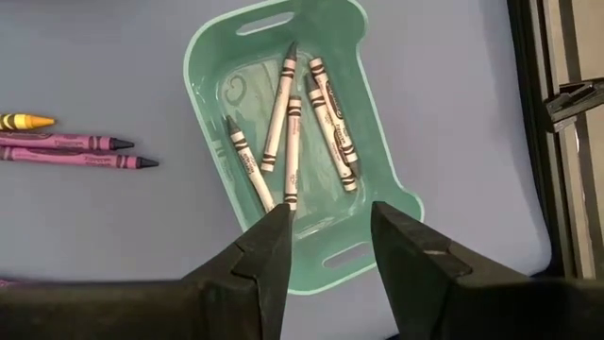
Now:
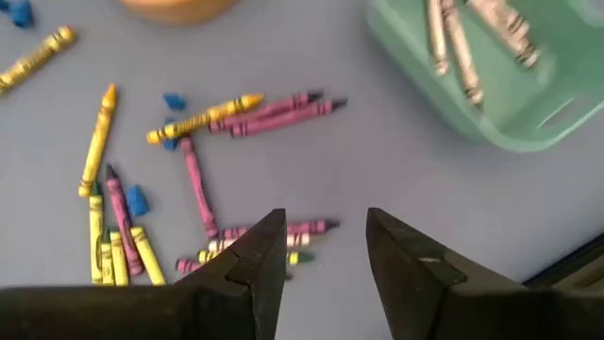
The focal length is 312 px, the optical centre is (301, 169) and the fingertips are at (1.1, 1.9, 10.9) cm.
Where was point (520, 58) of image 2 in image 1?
[344, 179]
